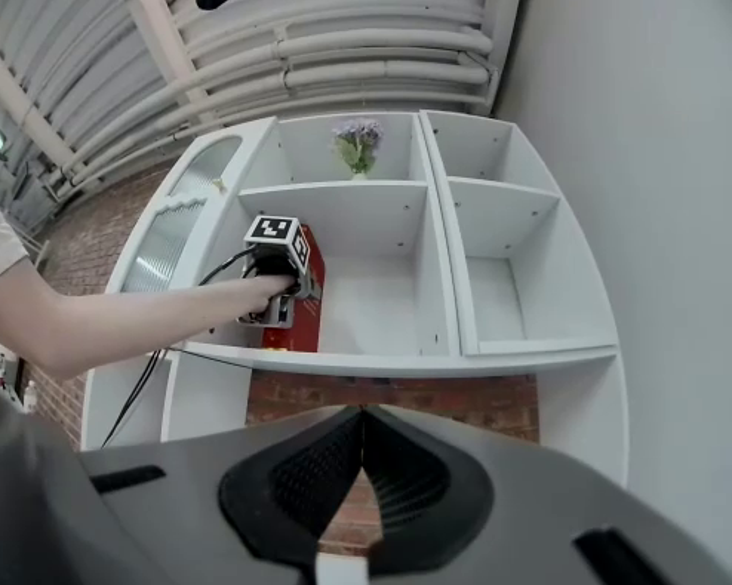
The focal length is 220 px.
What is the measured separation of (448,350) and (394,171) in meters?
0.605

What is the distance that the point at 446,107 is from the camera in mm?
1009

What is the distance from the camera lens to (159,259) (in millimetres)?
345

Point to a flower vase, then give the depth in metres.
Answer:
(356, 145), 0.500 metres

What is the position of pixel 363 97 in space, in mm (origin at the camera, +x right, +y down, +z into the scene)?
(-5, -1005, 944)

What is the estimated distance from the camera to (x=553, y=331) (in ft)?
1.274

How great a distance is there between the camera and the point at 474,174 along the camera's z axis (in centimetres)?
64.6

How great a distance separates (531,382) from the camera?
1.632ft

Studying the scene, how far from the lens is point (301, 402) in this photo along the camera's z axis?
51.9cm

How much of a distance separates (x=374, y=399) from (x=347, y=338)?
166 mm

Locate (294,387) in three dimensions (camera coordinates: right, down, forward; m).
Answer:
(-0.185, 0.245, 0.534)

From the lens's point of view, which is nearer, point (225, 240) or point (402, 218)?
point (225, 240)

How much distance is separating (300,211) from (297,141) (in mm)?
316

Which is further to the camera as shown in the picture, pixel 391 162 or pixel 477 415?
pixel 391 162

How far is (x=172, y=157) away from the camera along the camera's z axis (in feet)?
3.935

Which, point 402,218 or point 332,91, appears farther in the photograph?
point 332,91

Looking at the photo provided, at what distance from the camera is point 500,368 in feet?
0.860

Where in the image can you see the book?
(305, 304)

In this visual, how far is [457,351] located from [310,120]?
67.2cm
